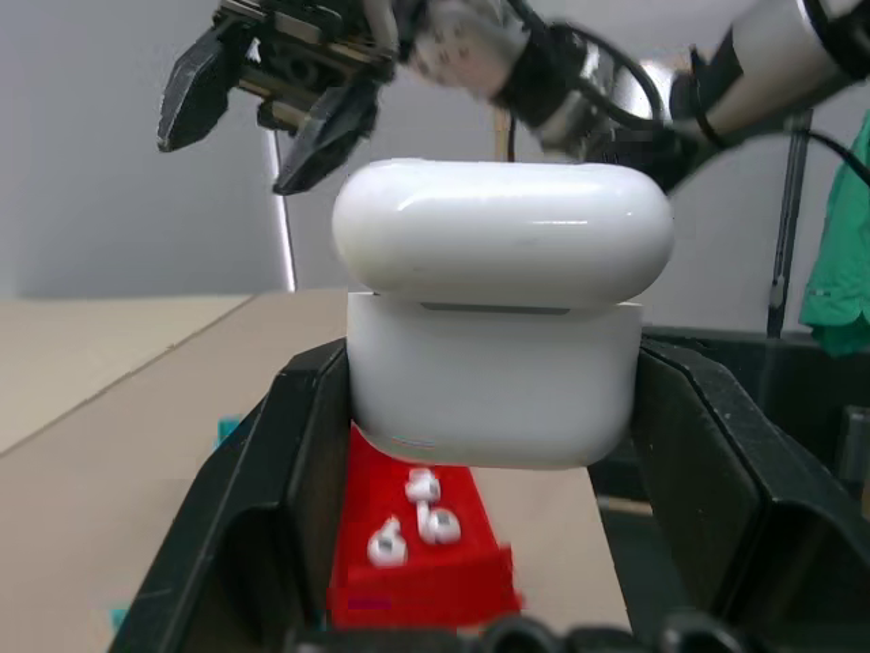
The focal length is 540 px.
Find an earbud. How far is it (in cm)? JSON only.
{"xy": [388, 550], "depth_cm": 23.1}
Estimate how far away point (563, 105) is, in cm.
32.4
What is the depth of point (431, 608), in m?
0.20
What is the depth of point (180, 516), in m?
0.06
